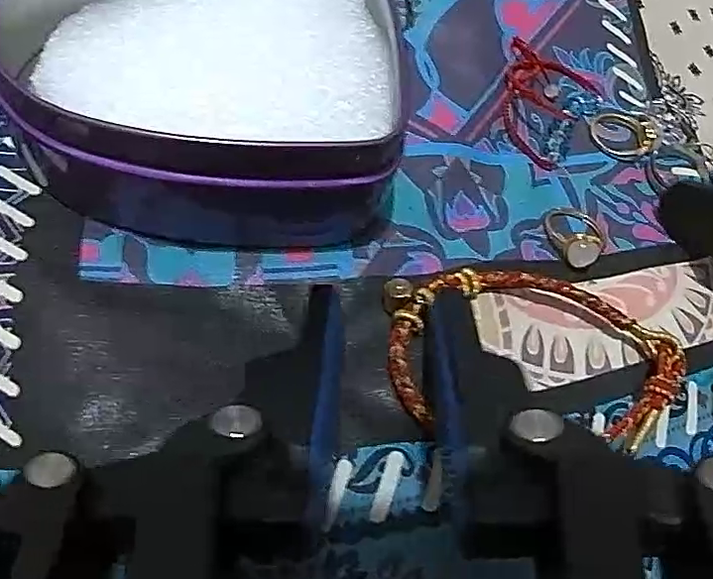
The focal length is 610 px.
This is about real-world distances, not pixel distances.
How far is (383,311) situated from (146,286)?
1.99 inches

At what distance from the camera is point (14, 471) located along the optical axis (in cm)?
10.3

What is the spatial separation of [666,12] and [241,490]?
0.812 ft

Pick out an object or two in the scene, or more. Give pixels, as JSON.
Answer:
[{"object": "braided red-and-gold bracelet", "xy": [528, 340]}]

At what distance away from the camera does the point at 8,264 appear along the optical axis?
0.12 meters

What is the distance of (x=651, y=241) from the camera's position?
16.2 centimetres

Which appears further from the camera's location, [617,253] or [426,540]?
[617,253]

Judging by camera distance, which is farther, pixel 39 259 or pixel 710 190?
pixel 710 190

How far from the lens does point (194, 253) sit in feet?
0.43

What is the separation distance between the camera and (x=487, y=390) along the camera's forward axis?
0.303ft

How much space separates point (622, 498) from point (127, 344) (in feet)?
0.30

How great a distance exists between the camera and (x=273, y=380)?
0.320 feet

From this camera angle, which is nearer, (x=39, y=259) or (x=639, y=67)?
(x=39, y=259)

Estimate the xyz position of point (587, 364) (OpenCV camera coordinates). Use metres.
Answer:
(0.054, 0.020, 0.138)

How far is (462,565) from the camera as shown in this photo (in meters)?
0.11

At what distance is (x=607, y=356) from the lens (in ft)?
0.46

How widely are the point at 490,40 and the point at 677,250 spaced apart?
0.298ft

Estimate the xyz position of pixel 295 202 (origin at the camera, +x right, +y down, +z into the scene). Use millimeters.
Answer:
(-12, -17, 121)
